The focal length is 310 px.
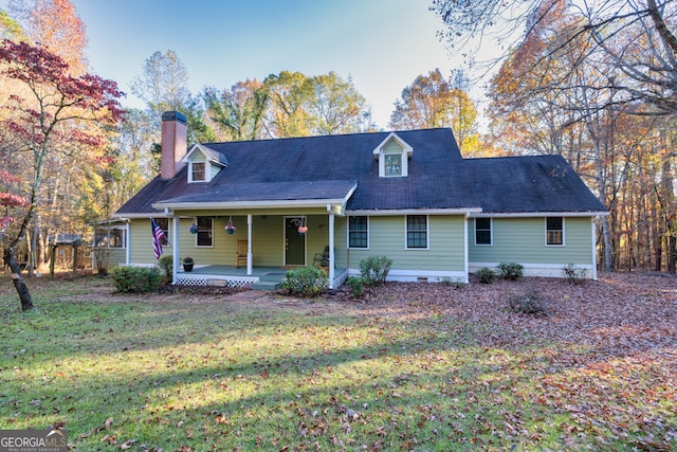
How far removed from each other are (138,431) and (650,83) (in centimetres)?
730

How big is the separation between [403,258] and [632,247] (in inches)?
700

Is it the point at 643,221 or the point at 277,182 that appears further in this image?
the point at 643,221

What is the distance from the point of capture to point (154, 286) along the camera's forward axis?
10.5 m

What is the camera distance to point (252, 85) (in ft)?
87.2

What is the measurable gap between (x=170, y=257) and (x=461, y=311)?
10918mm

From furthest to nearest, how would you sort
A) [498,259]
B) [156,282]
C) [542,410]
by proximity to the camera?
[498,259]
[156,282]
[542,410]

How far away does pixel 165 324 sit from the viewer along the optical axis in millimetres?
6637

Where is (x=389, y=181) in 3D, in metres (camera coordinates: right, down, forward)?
(2.17, -1.88, 13.05)

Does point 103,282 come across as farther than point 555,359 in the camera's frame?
Yes

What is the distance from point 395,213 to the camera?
1156cm

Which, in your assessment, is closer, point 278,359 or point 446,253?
point 278,359

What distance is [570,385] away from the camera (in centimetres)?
397

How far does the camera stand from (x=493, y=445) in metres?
2.85

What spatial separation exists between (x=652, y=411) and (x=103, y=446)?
5624mm

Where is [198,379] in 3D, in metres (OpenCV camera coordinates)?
(-1.84, 2.01, 4.05)

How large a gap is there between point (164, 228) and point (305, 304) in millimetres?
9428

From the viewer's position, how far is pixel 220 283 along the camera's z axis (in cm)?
1101

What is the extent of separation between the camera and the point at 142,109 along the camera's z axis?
23953mm

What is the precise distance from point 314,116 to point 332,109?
1.70 meters

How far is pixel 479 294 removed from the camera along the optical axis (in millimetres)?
9422

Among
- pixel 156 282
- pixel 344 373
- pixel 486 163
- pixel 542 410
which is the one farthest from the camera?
pixel 486 163

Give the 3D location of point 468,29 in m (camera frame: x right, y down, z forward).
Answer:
(1.92, -2.92, 4.58)
